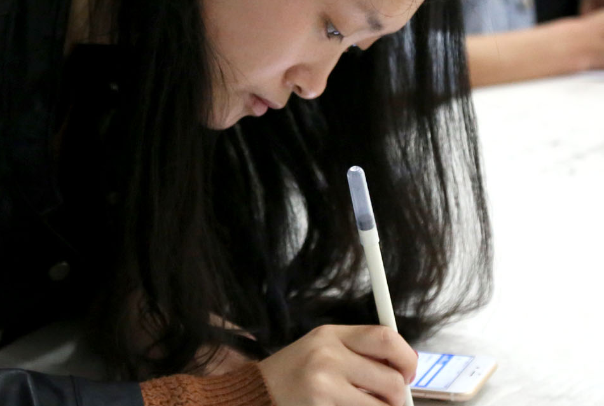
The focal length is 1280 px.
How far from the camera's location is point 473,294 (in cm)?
114

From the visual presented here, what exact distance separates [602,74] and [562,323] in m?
0.77

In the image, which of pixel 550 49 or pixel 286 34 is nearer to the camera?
pixel 286 34

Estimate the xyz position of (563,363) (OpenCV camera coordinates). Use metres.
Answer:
(0.21, 0.13, 1.05)

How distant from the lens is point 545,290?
46.5 inches

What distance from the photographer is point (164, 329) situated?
3.35 feet

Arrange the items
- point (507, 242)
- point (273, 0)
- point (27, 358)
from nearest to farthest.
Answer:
point (273, 0), point (27, 358), point (507, 242)

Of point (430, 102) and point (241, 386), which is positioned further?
point (430, 102)

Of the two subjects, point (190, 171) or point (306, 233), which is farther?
point (306, 233)

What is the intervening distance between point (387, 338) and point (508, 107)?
84 centimetres

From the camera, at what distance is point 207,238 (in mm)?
1018

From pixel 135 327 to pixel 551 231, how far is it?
18.4 inches

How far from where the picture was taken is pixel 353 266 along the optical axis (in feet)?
3.72

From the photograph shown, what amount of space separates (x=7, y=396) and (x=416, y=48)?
1.52 feet

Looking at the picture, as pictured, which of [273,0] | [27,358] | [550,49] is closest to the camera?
[273,0]

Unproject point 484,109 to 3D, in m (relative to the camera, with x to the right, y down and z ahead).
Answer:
(0.24, -0.12, 1.69)

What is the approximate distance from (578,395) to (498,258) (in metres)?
0.28

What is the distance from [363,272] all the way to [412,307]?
0.20ft

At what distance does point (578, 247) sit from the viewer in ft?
4.16

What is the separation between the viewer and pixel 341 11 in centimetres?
90

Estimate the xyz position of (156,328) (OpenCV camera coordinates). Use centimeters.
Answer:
(-12, 10, 104)

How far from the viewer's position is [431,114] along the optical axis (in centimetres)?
111

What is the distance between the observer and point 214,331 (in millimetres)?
1028
